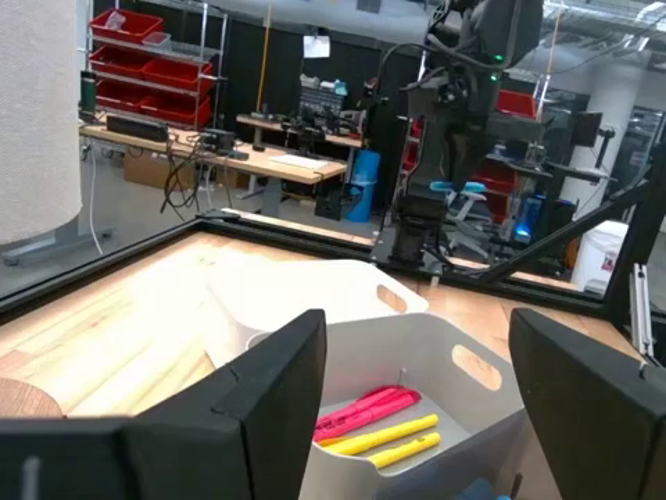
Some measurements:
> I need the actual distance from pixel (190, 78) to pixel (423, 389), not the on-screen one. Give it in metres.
They're about 3.903 metres apart.
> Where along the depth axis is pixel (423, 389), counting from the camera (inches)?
That's 16.7 inches.
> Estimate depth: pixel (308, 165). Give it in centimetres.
Around 224.7 centimetres.
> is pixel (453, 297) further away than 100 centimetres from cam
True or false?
false
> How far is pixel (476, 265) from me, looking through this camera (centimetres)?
I'd say 82.6 centimetres.
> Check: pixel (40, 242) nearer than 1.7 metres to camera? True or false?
false
